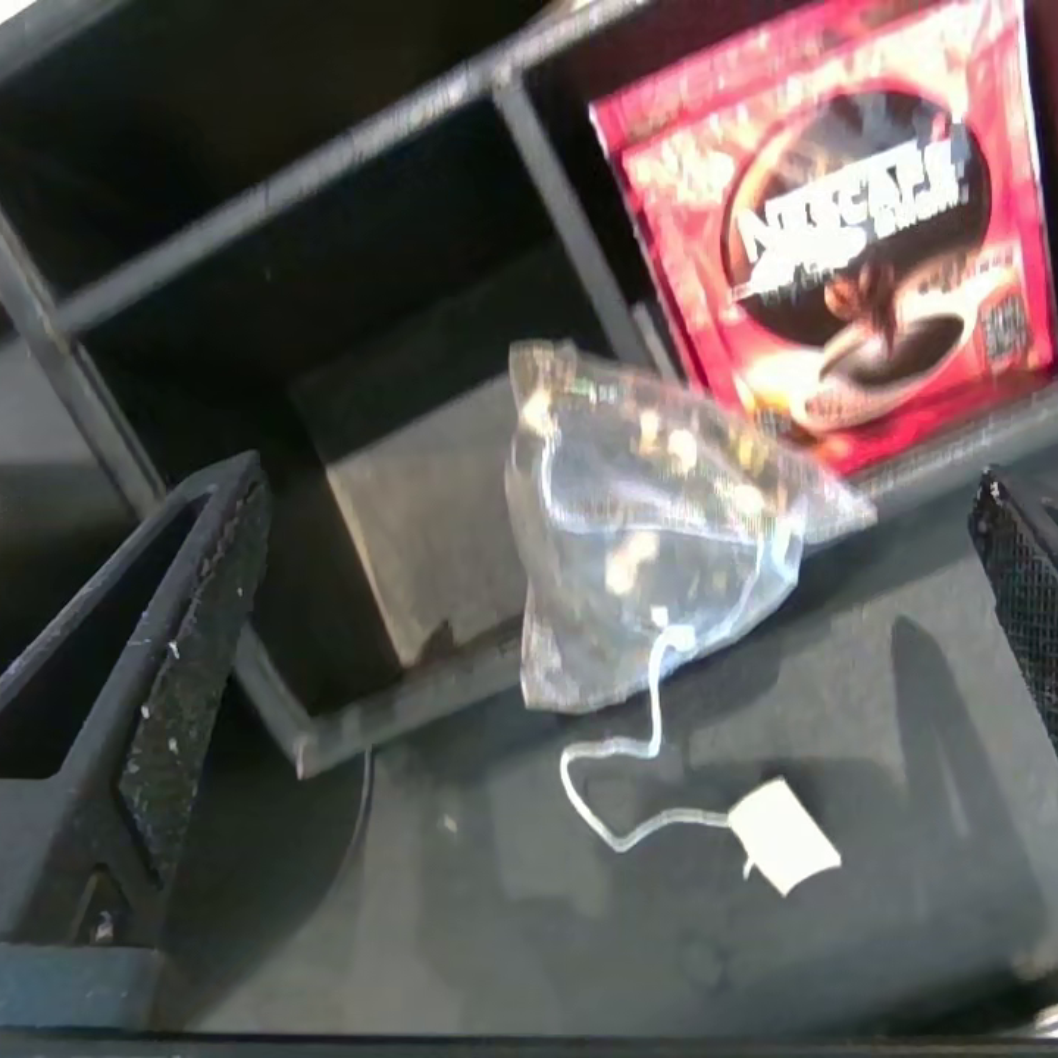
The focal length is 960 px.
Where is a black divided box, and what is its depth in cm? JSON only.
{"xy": [43, 307], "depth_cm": 14.8}
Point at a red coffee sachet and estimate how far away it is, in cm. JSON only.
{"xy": [851, 219], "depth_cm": 16.2}
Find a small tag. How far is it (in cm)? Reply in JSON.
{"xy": [786, 833], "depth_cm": 21.3}
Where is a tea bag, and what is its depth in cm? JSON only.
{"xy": [639, 529], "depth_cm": 12.9}
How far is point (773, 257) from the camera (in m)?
0.17
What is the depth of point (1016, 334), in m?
0.17
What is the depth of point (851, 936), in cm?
21.4
